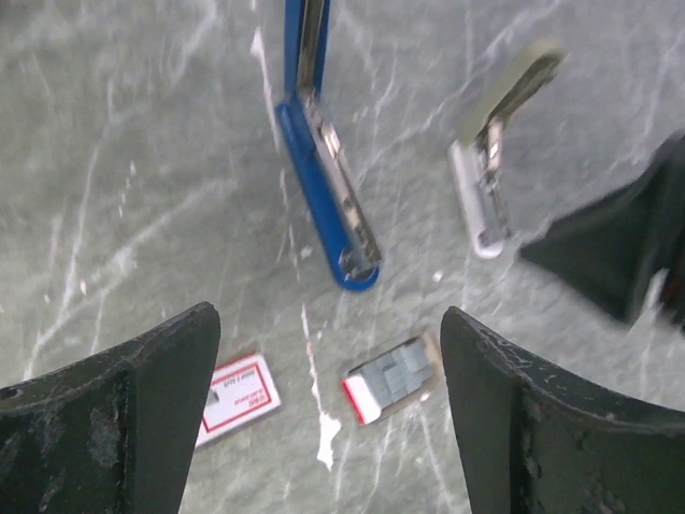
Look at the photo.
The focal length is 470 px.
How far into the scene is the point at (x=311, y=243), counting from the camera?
around 34.4 centimeters
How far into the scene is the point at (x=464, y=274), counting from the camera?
around 39.0 centimeters
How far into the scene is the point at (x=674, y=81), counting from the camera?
around 56.4 centimeters
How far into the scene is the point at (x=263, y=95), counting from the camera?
around 35.2 centimeters
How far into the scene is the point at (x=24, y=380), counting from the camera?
around 26.3 centimeters
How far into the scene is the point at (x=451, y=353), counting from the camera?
around 13.4 centimeters
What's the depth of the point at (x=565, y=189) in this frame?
around 45.4 centimeters
